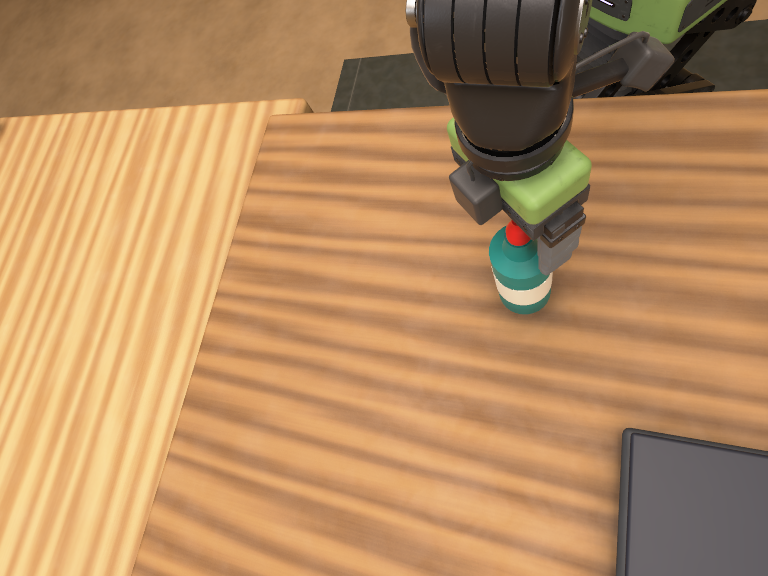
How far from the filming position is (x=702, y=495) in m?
0.41

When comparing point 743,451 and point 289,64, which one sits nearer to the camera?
point 743,451

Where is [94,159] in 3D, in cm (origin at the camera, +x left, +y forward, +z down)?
(58.1, 92.4, -25.8)

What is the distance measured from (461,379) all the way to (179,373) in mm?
428

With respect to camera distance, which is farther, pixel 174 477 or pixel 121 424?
pixel 121 424

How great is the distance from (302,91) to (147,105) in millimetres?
842

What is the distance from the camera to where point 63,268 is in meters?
0.85

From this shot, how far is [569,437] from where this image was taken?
49.1 centimetres

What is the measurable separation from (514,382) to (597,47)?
680 mm

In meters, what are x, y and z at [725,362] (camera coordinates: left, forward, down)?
(-0.348, 0.469, 0.076)

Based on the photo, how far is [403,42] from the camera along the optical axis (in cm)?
182.2

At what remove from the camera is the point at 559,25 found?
0.602 ft

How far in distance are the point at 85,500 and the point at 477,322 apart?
624 mm

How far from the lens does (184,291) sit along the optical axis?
743mm

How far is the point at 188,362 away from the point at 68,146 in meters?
0.61

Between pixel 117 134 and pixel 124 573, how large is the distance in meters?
0.78

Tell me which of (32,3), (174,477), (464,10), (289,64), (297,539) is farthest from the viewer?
(32,3)

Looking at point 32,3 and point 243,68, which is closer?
point 243,68

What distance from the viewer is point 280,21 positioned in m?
2.09

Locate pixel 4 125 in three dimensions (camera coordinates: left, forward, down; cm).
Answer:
(87.9, 106.7, -37.7)

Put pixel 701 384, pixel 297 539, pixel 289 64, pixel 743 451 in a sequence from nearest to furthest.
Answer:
1. pixel 743 451
2. pixel 701 384
3. pixel 297 539
4. pixel 289 64

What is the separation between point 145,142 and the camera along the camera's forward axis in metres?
0.89

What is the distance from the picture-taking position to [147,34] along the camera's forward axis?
2.38 m
